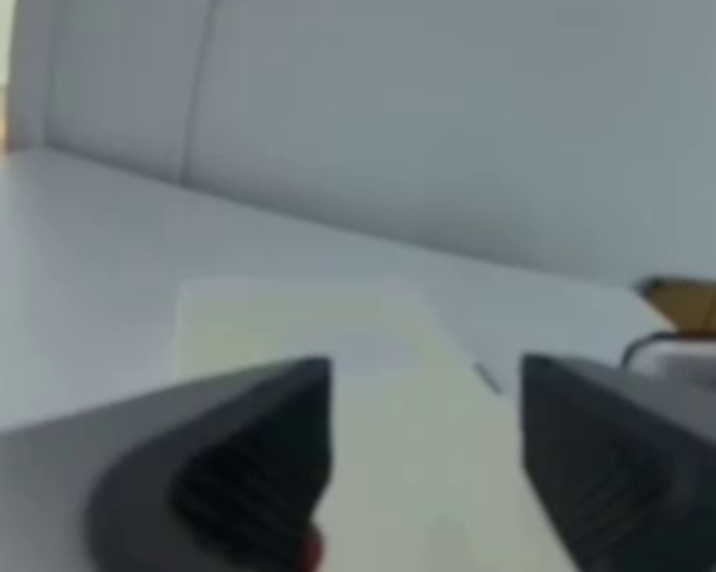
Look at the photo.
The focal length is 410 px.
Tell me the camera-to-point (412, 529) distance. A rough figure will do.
9 in.
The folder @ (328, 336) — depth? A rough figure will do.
15 in.
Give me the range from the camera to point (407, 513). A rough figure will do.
10 in.
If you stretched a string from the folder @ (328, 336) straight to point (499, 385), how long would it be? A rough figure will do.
8 in.
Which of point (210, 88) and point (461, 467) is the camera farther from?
Point (210, 88).
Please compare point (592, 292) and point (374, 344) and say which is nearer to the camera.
Point (374, 344).
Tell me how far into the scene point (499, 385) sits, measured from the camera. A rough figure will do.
18 in.
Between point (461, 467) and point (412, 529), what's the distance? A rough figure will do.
2 in.
